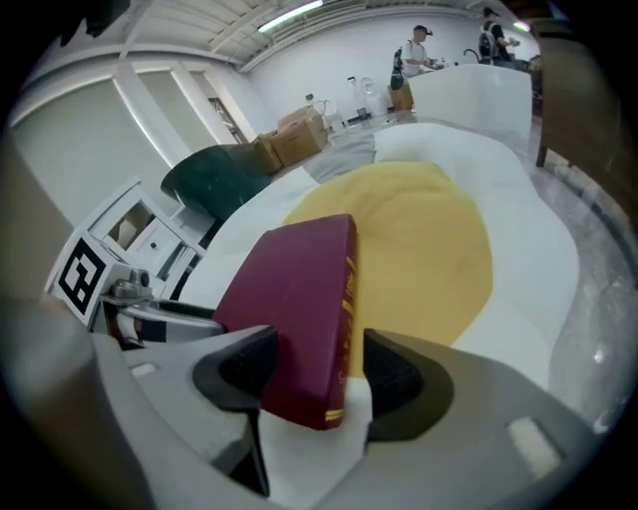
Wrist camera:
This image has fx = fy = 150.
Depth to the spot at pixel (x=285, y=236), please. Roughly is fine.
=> 147 mm.
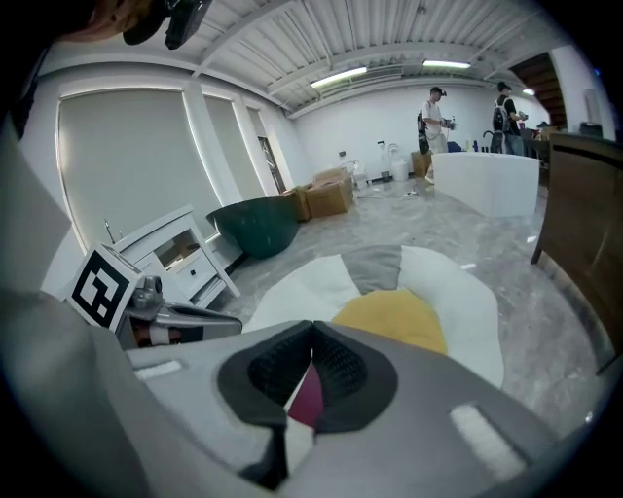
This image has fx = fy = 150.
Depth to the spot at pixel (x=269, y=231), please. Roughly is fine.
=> 1339 mm.
